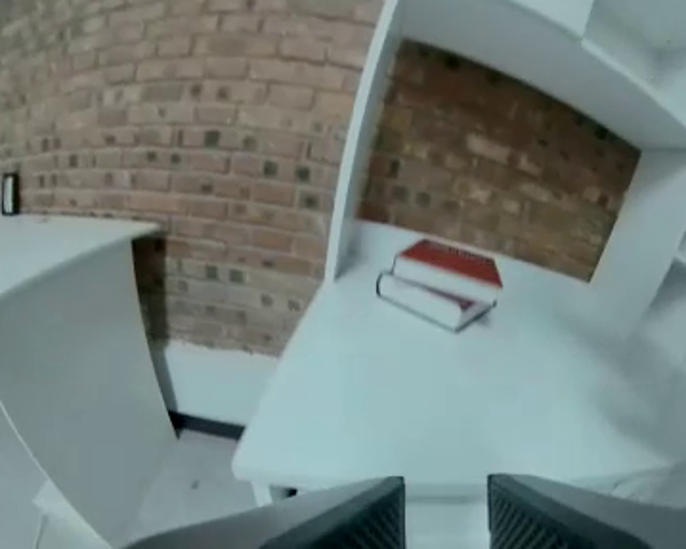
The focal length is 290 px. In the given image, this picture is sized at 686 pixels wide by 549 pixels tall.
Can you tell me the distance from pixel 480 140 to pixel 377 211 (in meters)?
0.31

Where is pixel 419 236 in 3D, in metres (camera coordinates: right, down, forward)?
(0.178, -0.095, 0.680)

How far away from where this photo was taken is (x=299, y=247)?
2.608ft

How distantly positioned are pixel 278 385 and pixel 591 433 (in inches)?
13.41

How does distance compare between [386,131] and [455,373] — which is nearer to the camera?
[455,373]

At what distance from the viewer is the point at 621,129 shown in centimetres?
47.2

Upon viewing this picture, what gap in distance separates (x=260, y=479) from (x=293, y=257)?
0.66 m

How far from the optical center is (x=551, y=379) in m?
0.30

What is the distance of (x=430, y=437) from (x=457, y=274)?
244mm

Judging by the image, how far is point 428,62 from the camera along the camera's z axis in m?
0.61

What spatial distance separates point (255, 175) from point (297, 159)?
0.11 meters

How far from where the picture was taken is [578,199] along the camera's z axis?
635 millimetres

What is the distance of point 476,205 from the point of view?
69.5 cm

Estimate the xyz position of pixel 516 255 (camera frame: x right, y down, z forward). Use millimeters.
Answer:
(478, -69, 715)

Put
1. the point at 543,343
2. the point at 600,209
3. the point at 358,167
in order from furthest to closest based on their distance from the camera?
the point at 600,209 > the point at 358,167 > the point at 543,343

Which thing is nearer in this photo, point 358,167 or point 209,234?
point 358,167

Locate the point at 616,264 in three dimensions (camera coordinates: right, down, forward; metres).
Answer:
(0.693, -0.058, 0.537)

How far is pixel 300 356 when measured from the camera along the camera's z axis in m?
0.30

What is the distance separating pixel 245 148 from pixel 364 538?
2.668ft

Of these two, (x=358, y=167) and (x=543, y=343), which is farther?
(x=358, y=167)

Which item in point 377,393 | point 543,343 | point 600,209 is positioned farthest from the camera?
point 600,209

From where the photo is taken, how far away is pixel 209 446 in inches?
35.09

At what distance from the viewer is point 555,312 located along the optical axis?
55.1 centimetres
